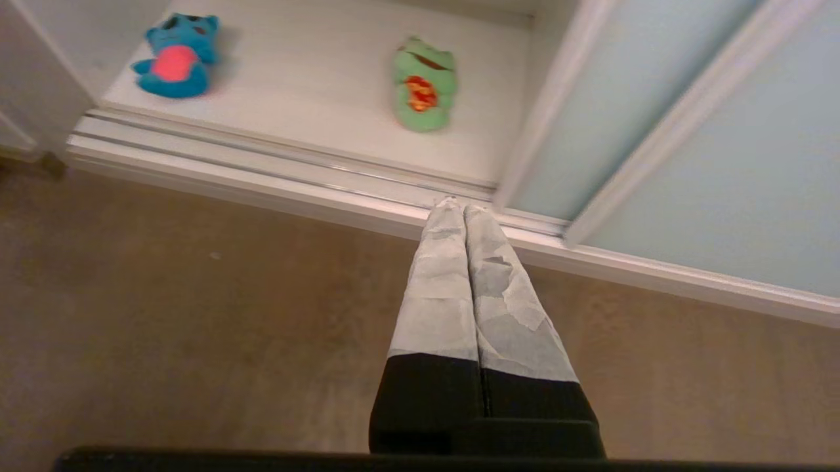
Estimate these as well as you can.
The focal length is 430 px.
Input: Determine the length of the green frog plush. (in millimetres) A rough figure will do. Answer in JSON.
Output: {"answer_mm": 165}
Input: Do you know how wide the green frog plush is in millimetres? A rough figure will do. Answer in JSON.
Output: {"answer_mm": 116}
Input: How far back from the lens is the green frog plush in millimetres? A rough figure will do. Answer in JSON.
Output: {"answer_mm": 763}
